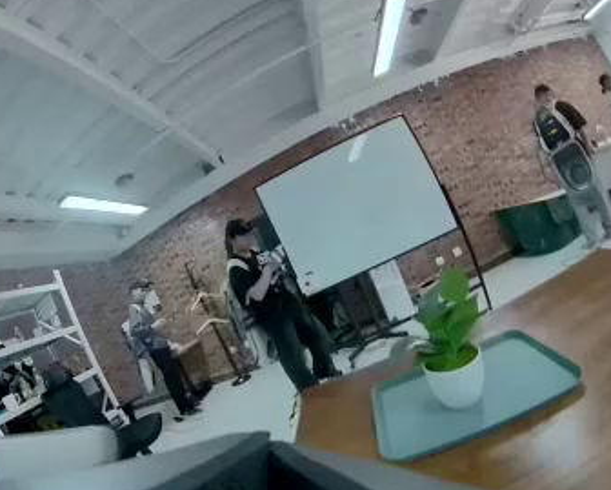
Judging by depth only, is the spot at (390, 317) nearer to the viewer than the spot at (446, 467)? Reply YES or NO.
NO
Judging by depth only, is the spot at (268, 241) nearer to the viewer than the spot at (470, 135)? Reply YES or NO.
YES
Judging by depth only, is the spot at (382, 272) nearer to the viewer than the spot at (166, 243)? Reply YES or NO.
YES
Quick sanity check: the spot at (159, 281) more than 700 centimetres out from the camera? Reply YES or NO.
NO
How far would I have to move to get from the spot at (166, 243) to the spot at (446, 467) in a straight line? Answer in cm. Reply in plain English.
The direct distance between the spot at (166, 243) and the spot at (446, 467) works out to 425 centimetres.
